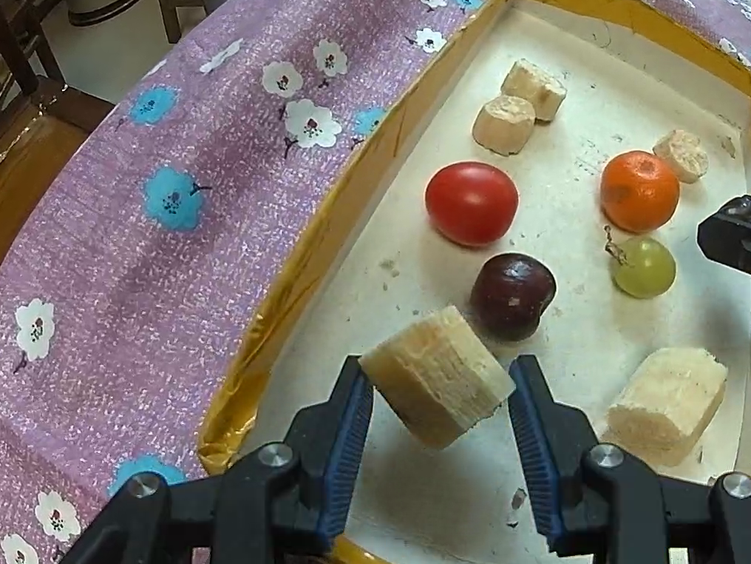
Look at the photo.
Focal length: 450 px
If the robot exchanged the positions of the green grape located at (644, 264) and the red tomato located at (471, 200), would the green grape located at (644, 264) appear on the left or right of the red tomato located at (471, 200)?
Left.
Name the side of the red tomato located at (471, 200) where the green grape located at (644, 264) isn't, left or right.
Left.
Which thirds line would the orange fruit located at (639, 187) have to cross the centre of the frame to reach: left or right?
Left.
